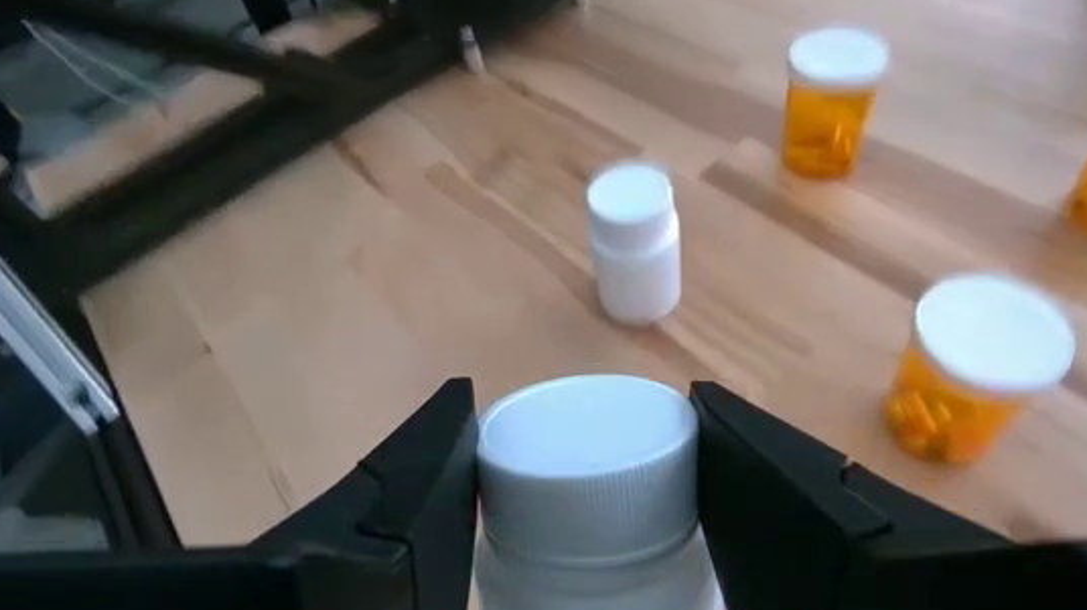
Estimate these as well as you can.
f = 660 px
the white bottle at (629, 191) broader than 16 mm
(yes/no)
Yes
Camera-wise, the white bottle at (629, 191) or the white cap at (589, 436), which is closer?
The white cap
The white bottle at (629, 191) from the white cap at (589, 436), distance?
198 mm
